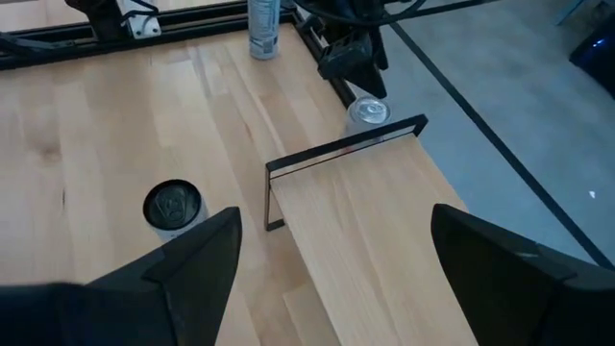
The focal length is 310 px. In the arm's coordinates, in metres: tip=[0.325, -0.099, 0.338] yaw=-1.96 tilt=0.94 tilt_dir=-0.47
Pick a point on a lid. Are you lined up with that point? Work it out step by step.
Lid: pixel (370, 111)
Going straight down, the gripper lands at: (285, 331)
Offset right in the picture ~ 0.104 m
Offset up in the picture ~ 0.265 m
Picture right, in the arm's axes = (cos(yaw), sin(yaw)) = (cos(-1.96), sin(-1.96)) = (-0.379, -0.925)
Picture up, in the arm's axes = (-sin(yaw), cos(yaw)) = (0.925, -0.379)
Move = offset right * picture right + offset up * picture up = 0.104 * (-0.379, -0.925) + 0.265 * (0.925, -0.379) = (0.206, -0.197) m
New position = tip + move = (0.325, -0.099) + (0.206, -0.197) = (0.531, -0.296) m
Distance to move = sqrt(0.206**2 + (-0.197)**2) = 0.285 m
Lined up (within 0.02 m)? 0.285 >= 0.02, so no
